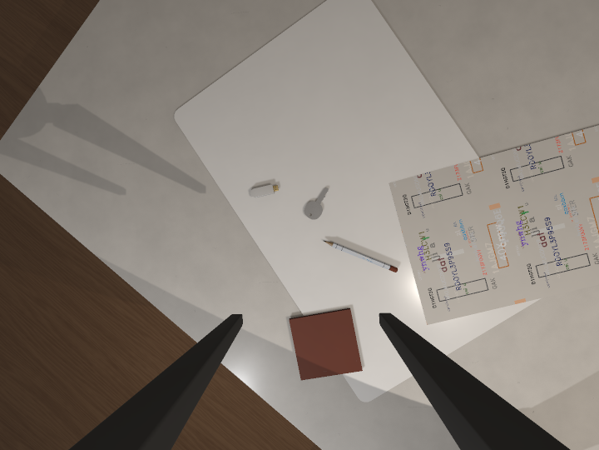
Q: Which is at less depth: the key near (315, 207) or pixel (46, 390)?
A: The key near (315, 207).
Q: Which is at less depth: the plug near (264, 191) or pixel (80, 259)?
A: The plug near (264, 191).
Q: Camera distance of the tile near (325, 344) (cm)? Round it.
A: About 33 centimetres.
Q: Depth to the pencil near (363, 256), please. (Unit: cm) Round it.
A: About 32 centimetres.
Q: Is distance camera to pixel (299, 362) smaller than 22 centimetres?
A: No.
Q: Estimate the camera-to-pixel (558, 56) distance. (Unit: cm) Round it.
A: About 31 centimetres.
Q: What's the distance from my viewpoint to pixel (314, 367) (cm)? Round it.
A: About 33 centimetres.
